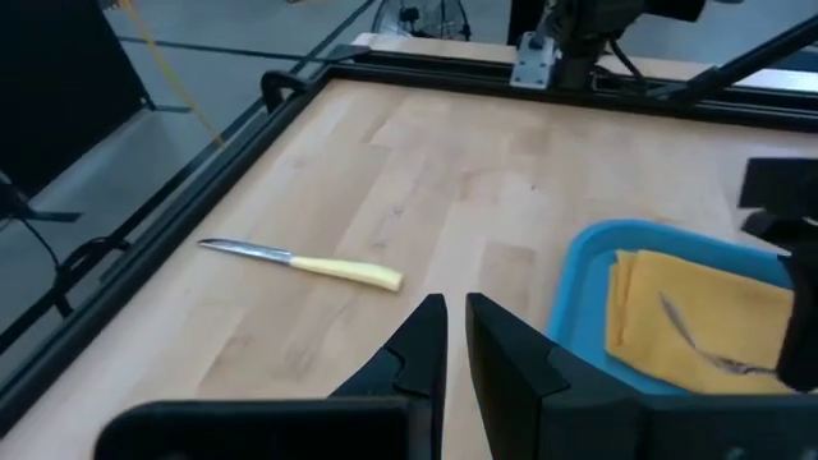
If you stood behind the camera looking the way it points, which hand would be on the side of the orange-yellow cloth napkin located at (734, 307): left or right?
=> right
If the orange-yellow cloth napkin located at (734, 307) were pushed a little toward the left edge of the frame, would it get farther from the centre?
=> no
